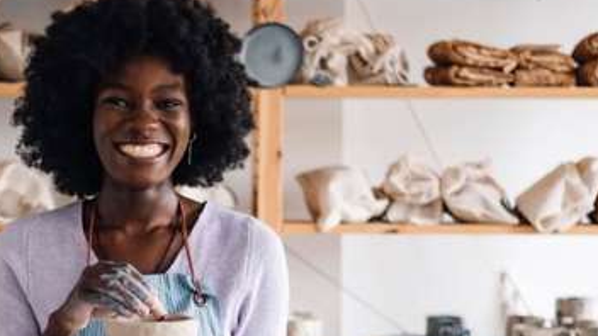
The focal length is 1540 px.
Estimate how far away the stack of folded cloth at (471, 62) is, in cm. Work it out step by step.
Endpoints: (427, 58), (518, 62)
Real size ~ 21.2 cm
Size in the image = sqrt((518 - 427)**2 + (62 - 58)**2) = 91 px
Depth = focal length * real size / size in the image = 1540 * 21.2 / 91 = 358.8 cm
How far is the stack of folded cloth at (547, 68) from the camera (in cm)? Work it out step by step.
Endpoints: (513, 69), (576, 69)
Real size ~ 14.6 cm
Size in the image = 576 - 513 = 63 px
Depth = focal length * real size / size in the image = 1540 * 14.6 / 63 = 356.9 cm
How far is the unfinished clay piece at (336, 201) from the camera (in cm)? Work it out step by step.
Endpoints: (310, 217), (387, 200)
Real size ~ 18.4 cm
Size in the image = sqrt((387 - 310)**2 + (217 - 200)**2) = 79 px
Depth = focal length * real size / size in the image = 1540 * 18.4 / 79 = 358.7 cm
